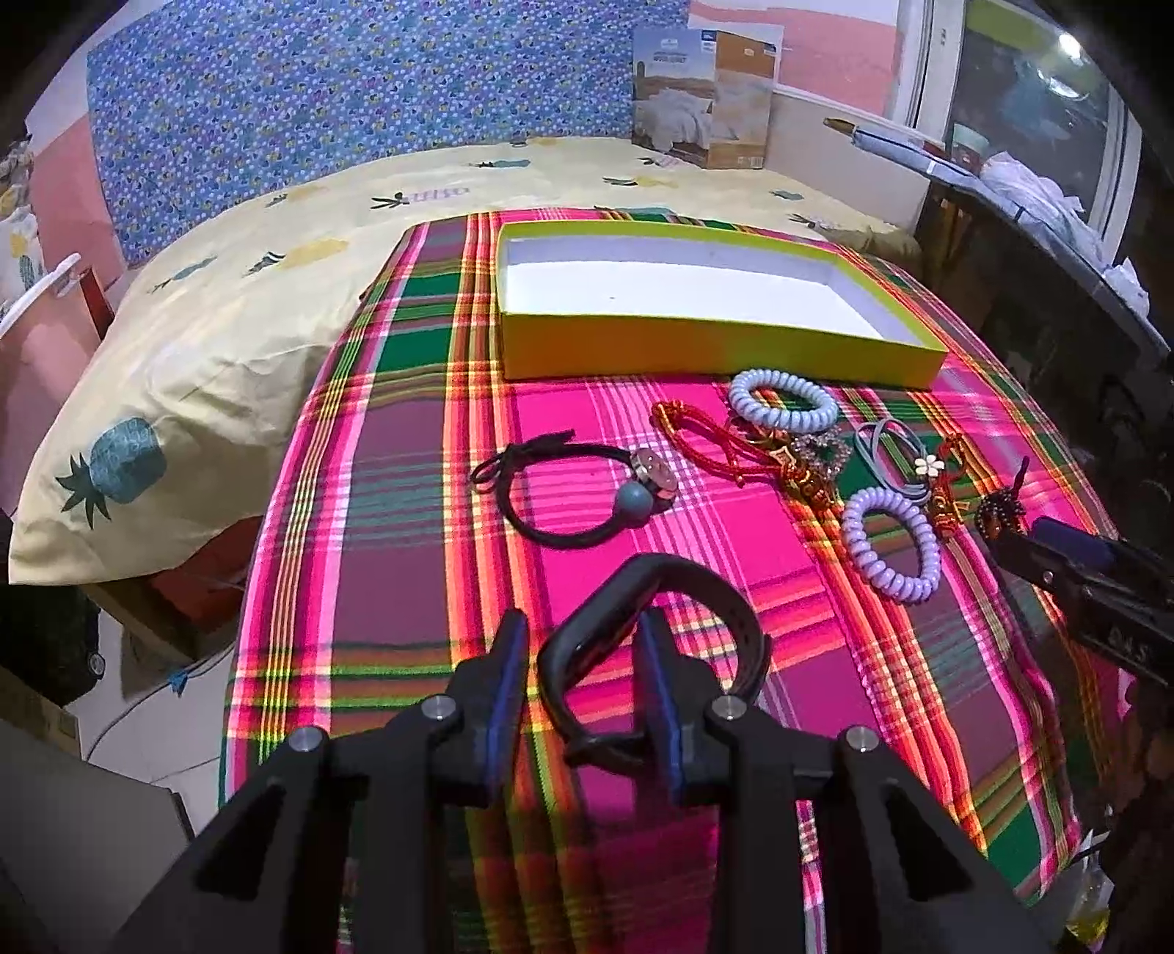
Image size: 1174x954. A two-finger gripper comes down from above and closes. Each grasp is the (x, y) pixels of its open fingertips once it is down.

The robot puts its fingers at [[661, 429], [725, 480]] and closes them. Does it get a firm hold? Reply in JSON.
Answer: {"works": false, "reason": "misses"}

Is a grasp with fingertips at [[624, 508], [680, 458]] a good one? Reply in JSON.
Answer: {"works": false, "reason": "finger_hits_object"}

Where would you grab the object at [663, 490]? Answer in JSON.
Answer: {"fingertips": [[604, 455], [681, 529]]}

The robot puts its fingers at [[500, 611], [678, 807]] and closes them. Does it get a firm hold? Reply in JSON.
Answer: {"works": true}

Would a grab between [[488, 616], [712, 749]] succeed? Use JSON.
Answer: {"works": true}

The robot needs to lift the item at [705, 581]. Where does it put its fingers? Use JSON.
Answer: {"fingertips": [[569, 572], [652, 663]]}

